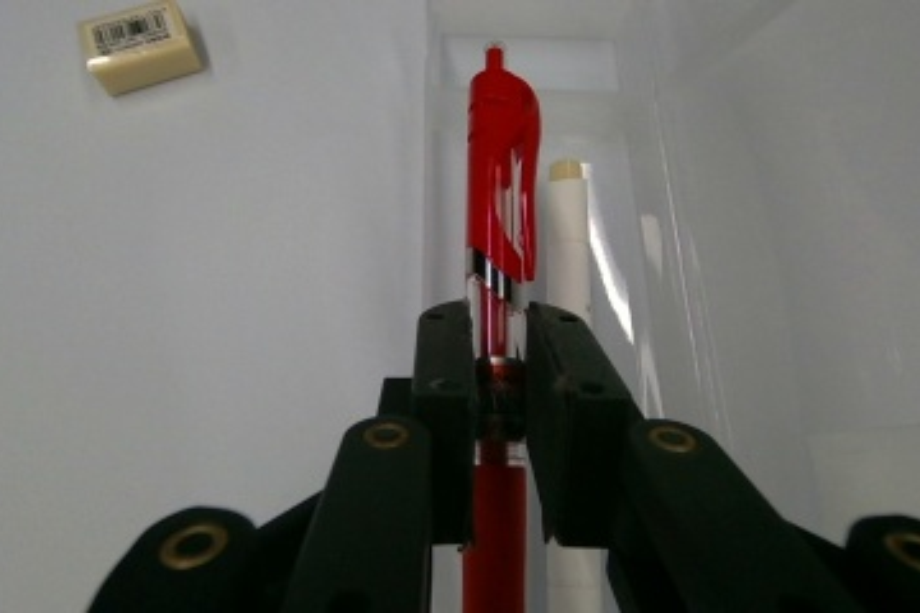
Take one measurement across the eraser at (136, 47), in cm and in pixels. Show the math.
Physical size ≈ 3.3 cm
Edge pixels: (88, 62), (189, 32)
Size in the image = √((189 − 88)² + (62 − 32)²) = 105 px
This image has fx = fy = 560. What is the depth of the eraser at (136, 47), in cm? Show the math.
Distance from the camera = focal length × physical size / size in the image = 560 × 3.3 / 105 = 17.6 cm
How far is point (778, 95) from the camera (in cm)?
19.7
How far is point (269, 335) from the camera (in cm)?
16.2
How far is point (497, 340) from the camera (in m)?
0.099
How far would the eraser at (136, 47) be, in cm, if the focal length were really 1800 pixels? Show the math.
Distance from the camera = focal length × physical size / size in the image = 1800 × 3.3 / 105 = 56.6 cm
